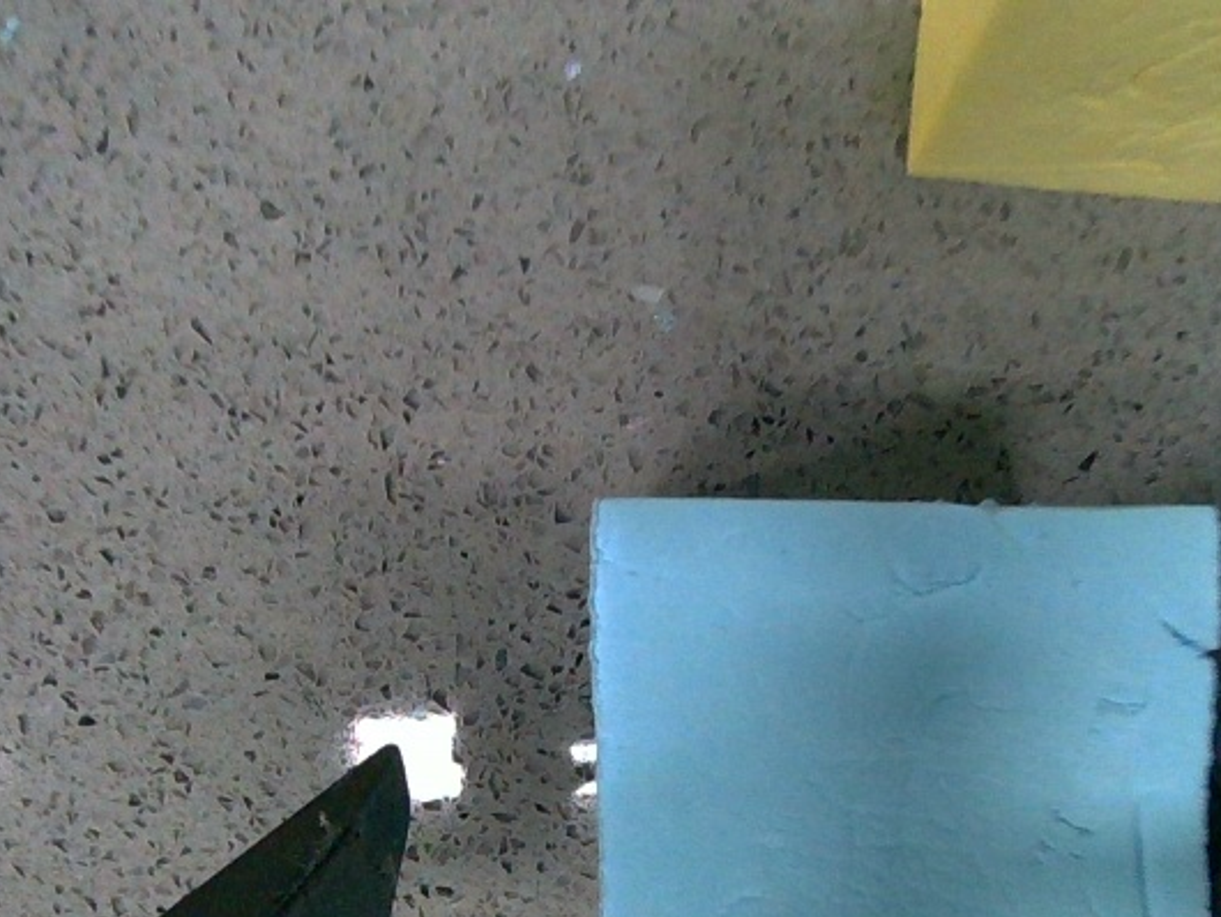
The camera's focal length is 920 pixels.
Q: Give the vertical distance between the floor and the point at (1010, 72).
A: 30 millimeters
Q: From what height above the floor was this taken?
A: 136 millimeters
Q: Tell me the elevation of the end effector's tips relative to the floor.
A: 37 millimeters
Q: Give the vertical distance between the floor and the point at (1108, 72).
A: 33 millimeters
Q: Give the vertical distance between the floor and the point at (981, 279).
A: 0 millimeters
